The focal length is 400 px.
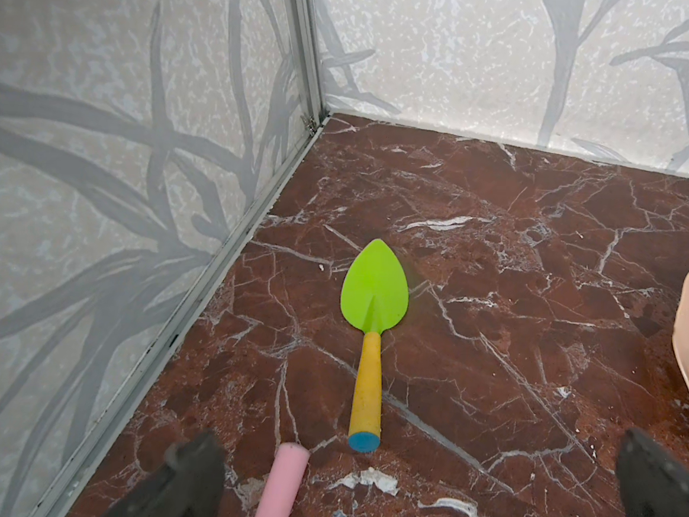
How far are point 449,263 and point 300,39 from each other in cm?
39.5

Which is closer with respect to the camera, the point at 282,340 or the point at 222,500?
the point at 222,500

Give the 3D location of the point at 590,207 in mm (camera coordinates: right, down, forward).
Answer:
(333, -64, 485)

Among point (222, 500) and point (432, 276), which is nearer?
point (222, 500)

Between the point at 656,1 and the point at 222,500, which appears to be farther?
the point at 656,1

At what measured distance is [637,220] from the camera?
0.466 meters

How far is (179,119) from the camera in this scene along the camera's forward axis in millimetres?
455

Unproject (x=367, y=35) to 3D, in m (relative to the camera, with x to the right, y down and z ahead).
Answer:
(0.038, -0.317, 0.586)

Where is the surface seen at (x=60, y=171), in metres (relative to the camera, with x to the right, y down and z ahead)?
(-0.218, -0.067, 0.359)

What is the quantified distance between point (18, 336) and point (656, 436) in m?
0.531

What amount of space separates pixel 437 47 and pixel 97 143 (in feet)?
1.431

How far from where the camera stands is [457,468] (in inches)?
13.09

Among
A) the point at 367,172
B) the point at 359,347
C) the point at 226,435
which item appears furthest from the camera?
the point at 367,172

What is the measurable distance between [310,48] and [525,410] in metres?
0.543

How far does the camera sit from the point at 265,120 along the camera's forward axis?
0.599 m

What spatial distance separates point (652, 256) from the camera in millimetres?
429

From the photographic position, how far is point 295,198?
1.784 feet

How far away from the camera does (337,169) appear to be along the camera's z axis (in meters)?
0.571

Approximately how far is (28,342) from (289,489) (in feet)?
0.766

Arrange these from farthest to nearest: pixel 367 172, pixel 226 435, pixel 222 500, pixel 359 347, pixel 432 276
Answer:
pixel 367 172
pixel 432 276
pixel 359 347
pixel 226 435
pixel 222 500

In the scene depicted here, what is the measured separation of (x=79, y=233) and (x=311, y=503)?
285 mm

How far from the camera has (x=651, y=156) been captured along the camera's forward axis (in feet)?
1.766

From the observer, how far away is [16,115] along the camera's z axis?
0.322 meters
